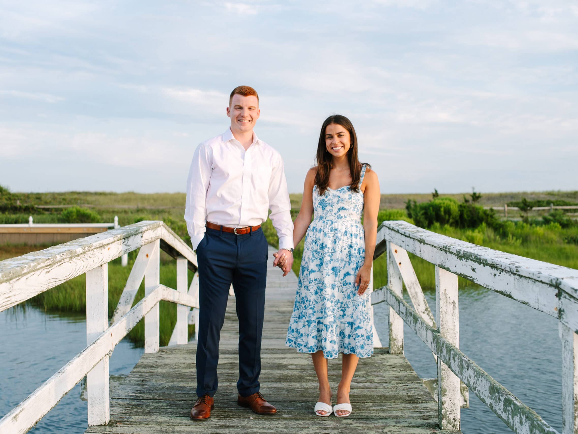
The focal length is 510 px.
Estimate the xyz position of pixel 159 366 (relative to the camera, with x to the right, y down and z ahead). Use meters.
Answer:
(-0.90, 1.05, 3.55)

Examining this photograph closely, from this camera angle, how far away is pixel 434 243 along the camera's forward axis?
246 centimetres

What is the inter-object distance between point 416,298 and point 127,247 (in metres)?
1.74

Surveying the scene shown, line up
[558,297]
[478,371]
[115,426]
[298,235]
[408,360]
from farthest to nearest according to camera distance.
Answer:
[408,360] > [298,235] > [115,426] > [478,371] > [558,297]

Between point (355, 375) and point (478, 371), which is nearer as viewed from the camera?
point (478, 371)

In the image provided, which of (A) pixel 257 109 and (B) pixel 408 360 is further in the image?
(B) pixel 408 360

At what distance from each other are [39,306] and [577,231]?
55.0 ft

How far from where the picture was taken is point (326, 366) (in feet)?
9.36

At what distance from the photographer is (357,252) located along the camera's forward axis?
2794 mm

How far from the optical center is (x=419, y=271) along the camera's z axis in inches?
450

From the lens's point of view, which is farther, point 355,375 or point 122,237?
point 355,375

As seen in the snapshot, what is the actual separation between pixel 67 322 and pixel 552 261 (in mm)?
10654

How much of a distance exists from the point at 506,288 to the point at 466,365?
0.51m

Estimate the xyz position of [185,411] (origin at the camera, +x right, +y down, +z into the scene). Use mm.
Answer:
(-562, 1061, 2772)

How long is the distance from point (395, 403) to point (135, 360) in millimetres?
4339

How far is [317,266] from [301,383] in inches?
37.8

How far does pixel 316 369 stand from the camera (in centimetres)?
284

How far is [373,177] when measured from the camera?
9.41 ft

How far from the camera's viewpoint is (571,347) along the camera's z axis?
130 cm

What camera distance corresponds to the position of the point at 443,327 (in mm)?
2460

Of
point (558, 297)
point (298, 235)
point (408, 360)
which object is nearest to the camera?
point (558, 297)

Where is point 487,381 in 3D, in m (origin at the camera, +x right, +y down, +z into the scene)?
(0.72, 0.60, 1.88)

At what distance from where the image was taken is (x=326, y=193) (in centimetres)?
287
